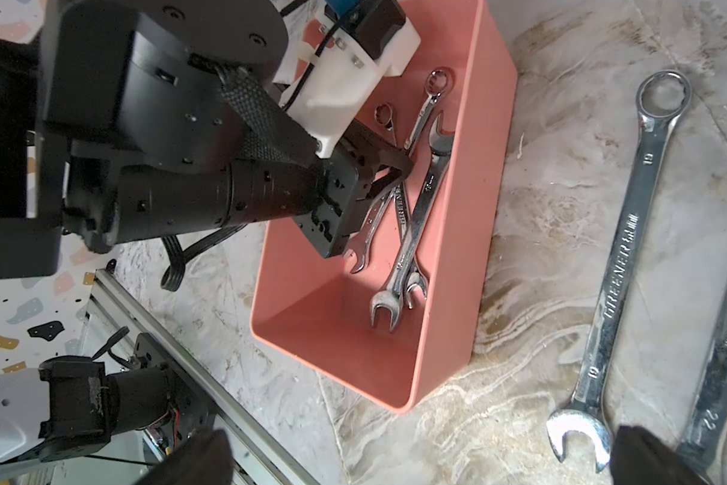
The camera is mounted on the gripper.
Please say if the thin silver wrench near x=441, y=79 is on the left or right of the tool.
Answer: Right.
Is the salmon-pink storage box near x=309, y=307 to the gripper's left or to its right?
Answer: Left.
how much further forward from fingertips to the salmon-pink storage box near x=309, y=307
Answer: 220 mm.
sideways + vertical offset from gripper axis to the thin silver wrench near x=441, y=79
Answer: 12 mm to the right; 34 mm up.
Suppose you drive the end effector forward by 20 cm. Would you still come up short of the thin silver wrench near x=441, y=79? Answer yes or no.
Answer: Yes.
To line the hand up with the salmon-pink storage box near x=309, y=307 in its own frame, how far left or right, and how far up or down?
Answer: 102 mm to the left; 136 mm down.
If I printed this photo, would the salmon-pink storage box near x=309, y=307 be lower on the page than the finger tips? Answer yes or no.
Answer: No.
